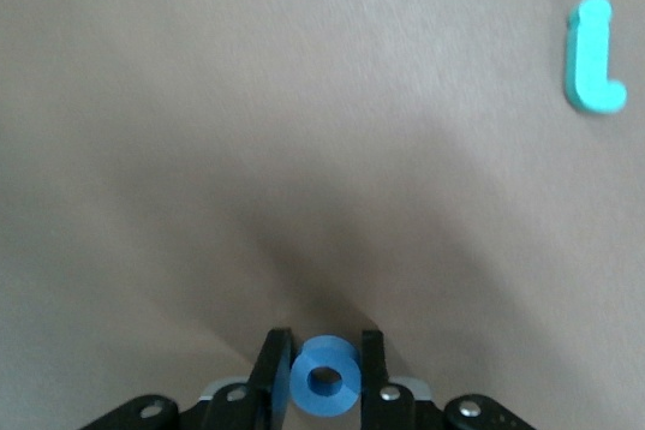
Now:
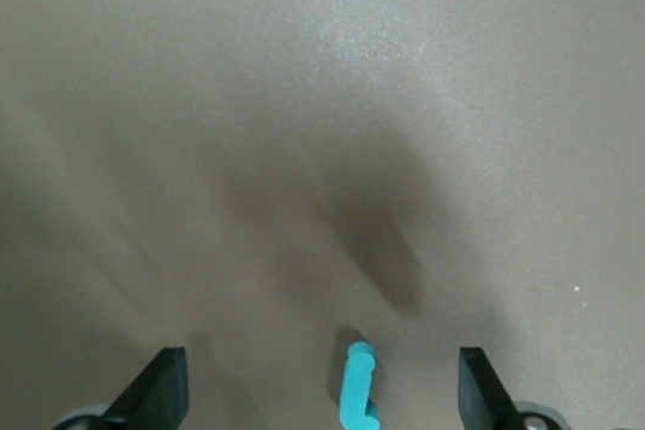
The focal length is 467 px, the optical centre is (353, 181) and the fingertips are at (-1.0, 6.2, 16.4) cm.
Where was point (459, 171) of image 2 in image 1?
out of view
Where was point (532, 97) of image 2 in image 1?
out of view
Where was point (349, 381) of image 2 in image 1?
[583, 39]
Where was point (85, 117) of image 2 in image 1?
out of view
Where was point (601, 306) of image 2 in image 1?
out of view
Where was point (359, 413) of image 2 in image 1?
[600, 78]
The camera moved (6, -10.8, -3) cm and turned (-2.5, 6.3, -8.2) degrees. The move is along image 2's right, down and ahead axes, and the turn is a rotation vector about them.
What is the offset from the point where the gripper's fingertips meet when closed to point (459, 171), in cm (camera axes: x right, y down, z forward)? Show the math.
Match in image 1: out of view, so can't triangulate
Depth ≈ 15.9 cm
Right of the camera = (x − centre x) × depth / focal length = (459 − 353) × 15.9 / 467 = 3.6 cm
Down from the camera = (y − centre y) × depth / focal length = (171 − 181) × 15.9 / 467 = -0.3 cm
From the fingertips = (right, down, depth) − fingertips = (3.6, -0.3, 15.9) − (-1.0, 6.2, 16.4) = (4.6, -6.5, -0.5) cm
Would closing now pinch that exact spot? no
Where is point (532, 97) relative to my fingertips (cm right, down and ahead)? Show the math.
Match in image 1: out of view, so can't triangulate
Depth ≈ 15.5 cm
Right of the camera = (x − centre x) × depth / focal length = (532 − 353) × 15.5 / 467 = 5.9 cm
Down from the camera = (y − centre y) × depth / focal length = (97 − 181) × 15.5 / 467 = -2.8 cm
From the fingertips = (right, down, depth) − fingertips = (5.9, -2.8, 15.5) − (-1.0, 6.2, 16.4) = (6.9, -9.0, -0.9) cm
Would closing now pinch that exact spot? no
